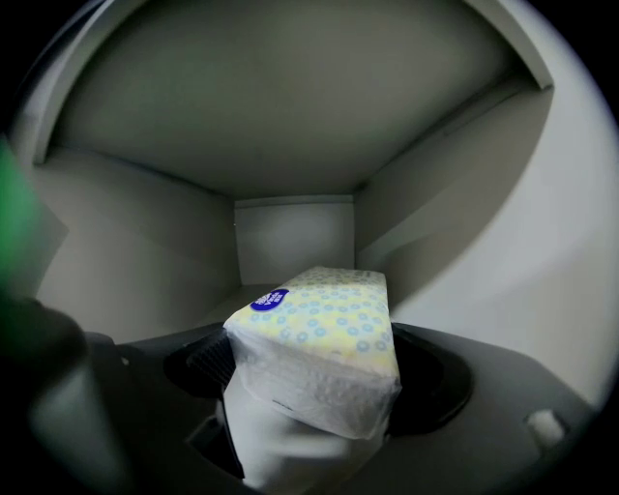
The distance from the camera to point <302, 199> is 13 in.
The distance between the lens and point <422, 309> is 5 in.
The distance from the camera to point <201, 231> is 8 in.
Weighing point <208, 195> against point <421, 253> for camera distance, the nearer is point <421, 253>.
